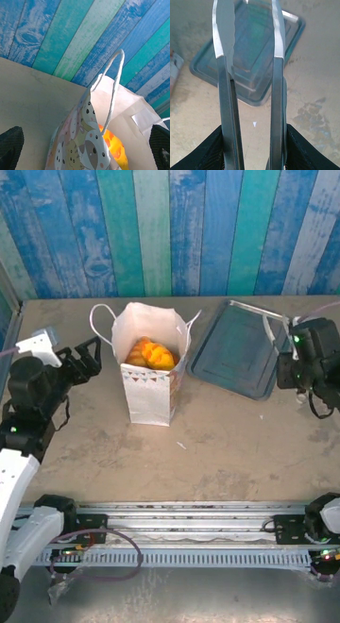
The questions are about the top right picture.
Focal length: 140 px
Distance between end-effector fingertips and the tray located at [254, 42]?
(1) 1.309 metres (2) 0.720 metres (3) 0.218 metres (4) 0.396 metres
(4)
